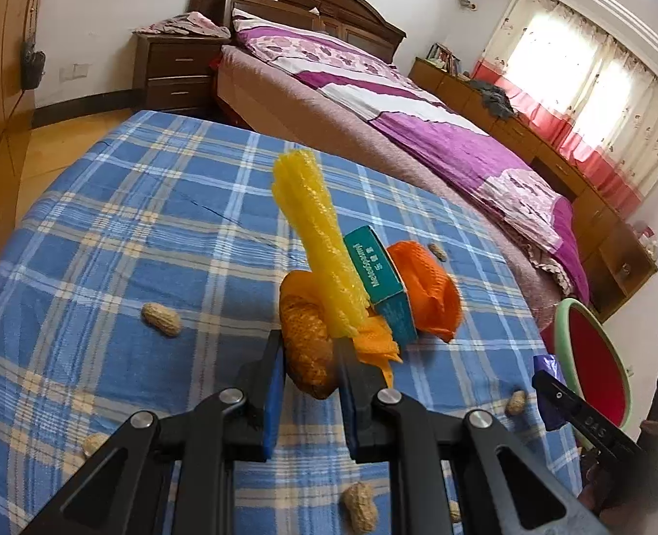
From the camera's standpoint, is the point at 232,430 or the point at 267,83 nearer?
the point at 232,430

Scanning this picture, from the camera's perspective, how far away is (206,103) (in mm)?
1390

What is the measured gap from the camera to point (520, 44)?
6.854ft

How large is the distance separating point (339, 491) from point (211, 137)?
1.215ft

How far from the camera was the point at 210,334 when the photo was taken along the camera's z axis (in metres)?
0.170

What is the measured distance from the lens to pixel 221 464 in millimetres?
50

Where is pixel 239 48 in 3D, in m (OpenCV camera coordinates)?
(-0.468, -1.174, 1.236)

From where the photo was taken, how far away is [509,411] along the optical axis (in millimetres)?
213

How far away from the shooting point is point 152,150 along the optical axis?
26.3 centimetres

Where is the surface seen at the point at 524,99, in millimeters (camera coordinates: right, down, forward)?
(2189, -1827, 2398)

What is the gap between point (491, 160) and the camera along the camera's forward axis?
3.798 feet

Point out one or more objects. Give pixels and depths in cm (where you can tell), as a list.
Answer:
- orange net (430, 291)
- blue plaid table (123, 242): 18.2 cm
- orange peel (306, 345): 10.9 cm
- yellow foam net (313, 242)
- teal box (379, 281): 15.2 cm

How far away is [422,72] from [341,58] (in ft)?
5.802

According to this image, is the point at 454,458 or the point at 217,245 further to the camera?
the point at 217,245

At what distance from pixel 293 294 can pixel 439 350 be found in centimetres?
16.5

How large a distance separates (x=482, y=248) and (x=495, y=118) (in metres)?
2.931

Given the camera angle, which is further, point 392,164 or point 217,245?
point 392,164

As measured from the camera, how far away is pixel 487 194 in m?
0.766
